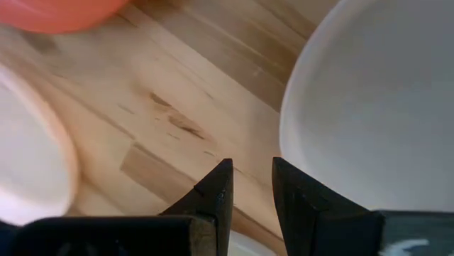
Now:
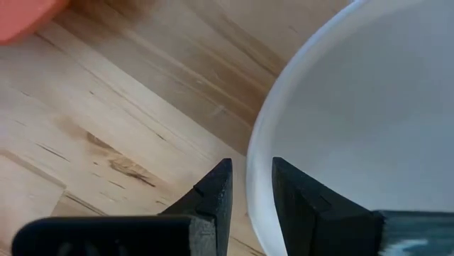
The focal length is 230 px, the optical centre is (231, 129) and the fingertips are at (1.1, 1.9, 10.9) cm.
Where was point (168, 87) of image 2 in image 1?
[216, 53]
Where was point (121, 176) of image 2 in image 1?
[177, 129]
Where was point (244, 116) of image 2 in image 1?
[278, 76]
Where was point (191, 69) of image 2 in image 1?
[236, 37]
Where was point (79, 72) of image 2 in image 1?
[148, 44]
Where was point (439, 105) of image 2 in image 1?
out of view
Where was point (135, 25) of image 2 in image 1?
[191, 2]
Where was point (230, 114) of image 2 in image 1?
[267, 74]
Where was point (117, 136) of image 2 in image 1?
[174, 96]
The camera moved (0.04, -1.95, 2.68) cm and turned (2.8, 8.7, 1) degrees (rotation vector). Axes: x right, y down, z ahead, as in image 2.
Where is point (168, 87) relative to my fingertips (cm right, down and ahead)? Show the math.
In image 1: (216, 53)
Lens distortion: small
With the camera's turn undone = (216, 53) rotated by (-2.8, -8.7, -1) degrees = (180, 64)
Shift in y = 64 − 87 = -23 px
Pixels from centre = 64 − 129 = -65 px
Depth = (focal length × move down − pixels from centre × move ahead) / shift = (230 × (-1.95) − (-65) × 2.68) / (-23) = (-448.5 − (-174.2)) / (-23) = -274.3 / (-23) = 11.9 cm
Right of the camera = (x − centre x) × depth / focal length = (168 − 231) × 11.9 / 230 = -3.3 cm
Down from the camera = (y − centre y) × depth / focal length = (87 − 129) × 11.9 / 230 = -2.2 cm
Offset = (right, down, depth) − fingertips = (-3.3, -2.2, 11.9) − (1.1, 1.9, 10.9) = (-4.4, -4.1, 1.0) cm
Would closing now pinch that exact spot? no
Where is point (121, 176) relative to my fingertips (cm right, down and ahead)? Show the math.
In image 1: (177, 129)
Lens distortion: small
With the camera's turn undone = (177, 129) rotated by (-2.8, -8.7, -1) degrees = (138, 142)
Shift in y = 142 − 176 = -34 px
Pixels from centre = 142 − 129 = 13 px
Depth = (focal length × move down − pixels from centre × move ahead) / shift = (230 × (-1.95) − 13 × 2.68) / (-34) = (-448.5 − 34.84) / (-34) = -483.34 / (-34) = 14.2 cm
Right of the camera = (x − centre x) × depth / focal length = (121 − 231) × 14.2 / 230 = -6.8 cm
Down from the camera = (y − centre y) × depth / focal length = (176 − 129) × 14.2 / 230 = 2.9 cm
Offset = (right, down, depth) − fingertips = (-6.8, 2.9, 14.2) − (1.1, 1.9, 10.9) = (-7.9, 1.0, 3.3) cm
Would closing now pinch that exact spot? no
